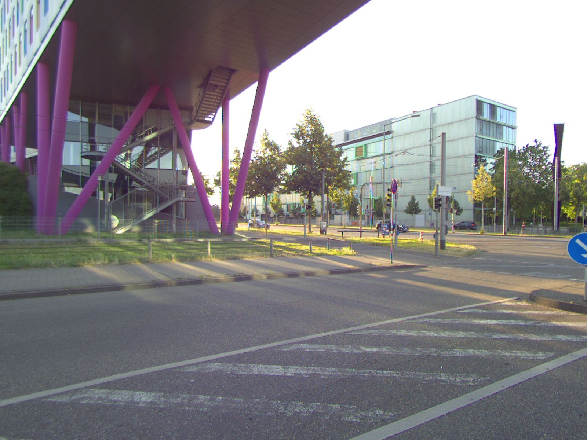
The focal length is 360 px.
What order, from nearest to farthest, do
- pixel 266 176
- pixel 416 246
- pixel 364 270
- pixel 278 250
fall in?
1. pixel 364 270
2. pixel 278 250
3. pixel 416 246
4. pixel 266 176

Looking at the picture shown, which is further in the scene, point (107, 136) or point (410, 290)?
point (107, 136)

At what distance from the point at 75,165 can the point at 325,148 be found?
24.3 meters

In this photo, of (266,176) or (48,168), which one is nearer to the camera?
(48,168)

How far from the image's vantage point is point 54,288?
7.73 meters

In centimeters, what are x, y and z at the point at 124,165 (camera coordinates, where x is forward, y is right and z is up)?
(3063, -1443, 442)

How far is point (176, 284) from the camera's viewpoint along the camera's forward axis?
8890mm

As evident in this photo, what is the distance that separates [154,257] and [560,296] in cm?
1134

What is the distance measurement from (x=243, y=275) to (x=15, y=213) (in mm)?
27152

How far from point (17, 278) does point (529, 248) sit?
75.6ft

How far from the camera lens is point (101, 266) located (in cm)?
1053

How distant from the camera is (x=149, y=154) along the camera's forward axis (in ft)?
134

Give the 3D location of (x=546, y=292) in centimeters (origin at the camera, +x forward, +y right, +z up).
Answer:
(739, 513, -140)

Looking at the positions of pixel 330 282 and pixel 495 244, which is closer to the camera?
pixel 330 282

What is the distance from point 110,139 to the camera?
33.6 metres

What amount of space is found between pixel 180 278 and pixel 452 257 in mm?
12735

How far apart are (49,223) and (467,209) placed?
239ft

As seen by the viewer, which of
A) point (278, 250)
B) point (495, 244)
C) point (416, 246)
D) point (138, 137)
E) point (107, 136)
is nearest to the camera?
point (278, 250)

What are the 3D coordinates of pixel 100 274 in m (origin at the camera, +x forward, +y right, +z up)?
(9.39, -5.06, -1.37)

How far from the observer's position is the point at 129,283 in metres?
8.56

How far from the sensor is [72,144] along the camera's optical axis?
120ft

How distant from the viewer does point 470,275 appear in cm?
1081

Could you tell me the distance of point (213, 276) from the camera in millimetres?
9662
